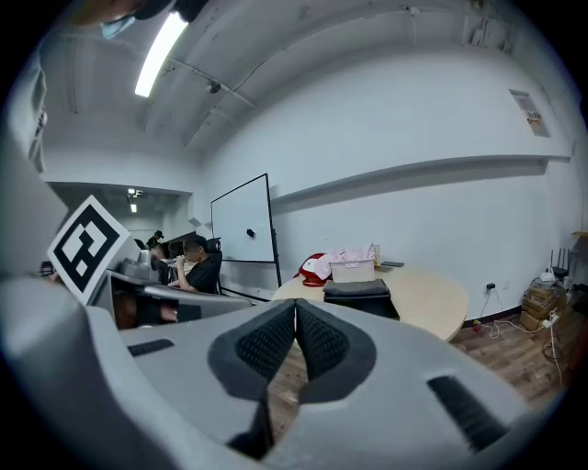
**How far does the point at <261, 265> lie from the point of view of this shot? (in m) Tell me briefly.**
The camera sees the point at <261, 265> at a depth of 1.74 m.

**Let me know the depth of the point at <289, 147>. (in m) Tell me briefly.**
From where the picture was taken, the point at <289, 147> is about 1.31 m away.

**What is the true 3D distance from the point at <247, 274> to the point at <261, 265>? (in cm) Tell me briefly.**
Going straight from the point at <247, 274> to the point at <261, 265> covers 36 cm.

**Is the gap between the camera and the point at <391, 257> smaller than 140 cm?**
yep

